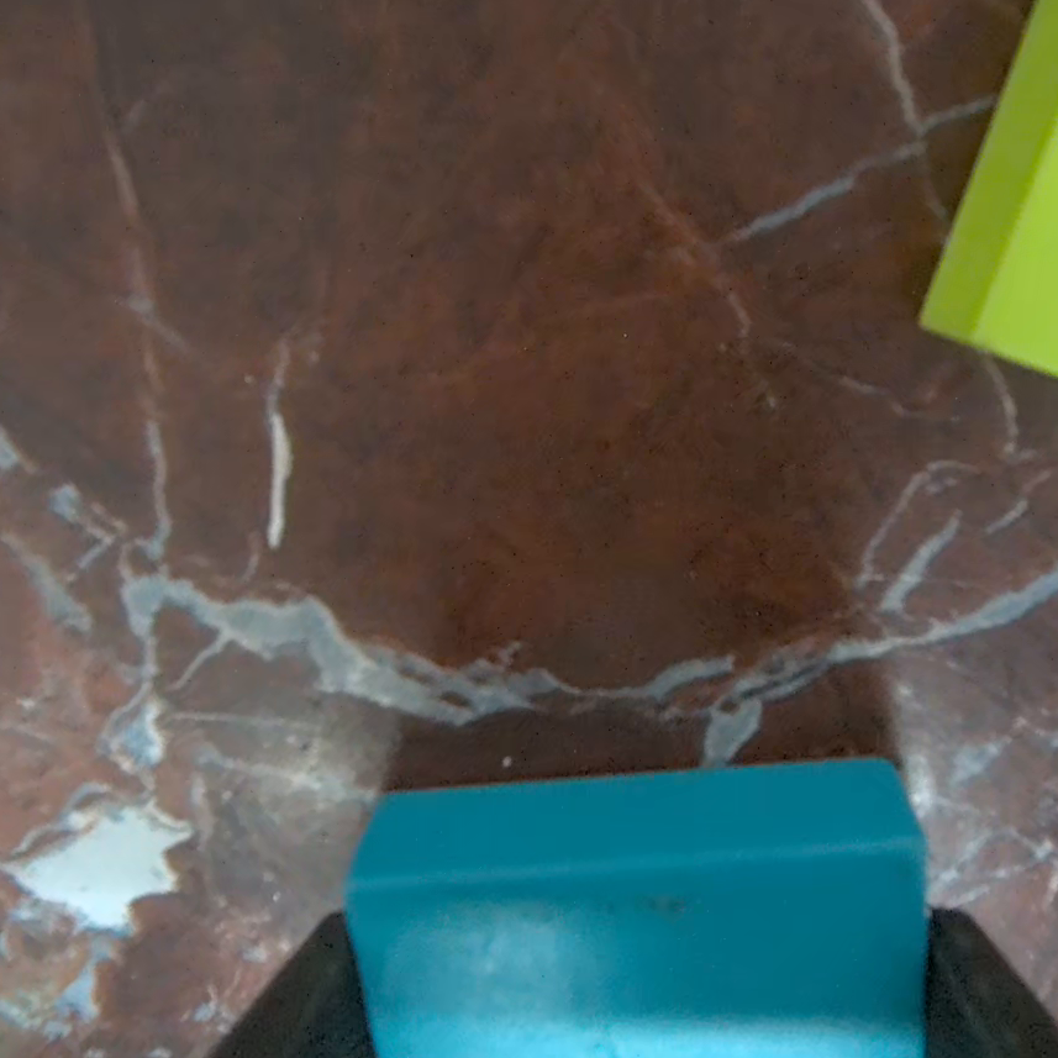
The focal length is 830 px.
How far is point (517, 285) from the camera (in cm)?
8.3
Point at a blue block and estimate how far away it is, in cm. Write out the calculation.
Location: (617, 938)
Opposite edges: (358, 957), (926, 918)
Apparent size = √((926 − 358)² + (957 − 918)²) = 569 px
True size ≈ 5.9 cm
Depth = focal length × true size / apparent size = 830 × 5.9 / 569 = 8.6 cm
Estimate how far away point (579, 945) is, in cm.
8.5
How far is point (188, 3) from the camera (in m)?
0.07
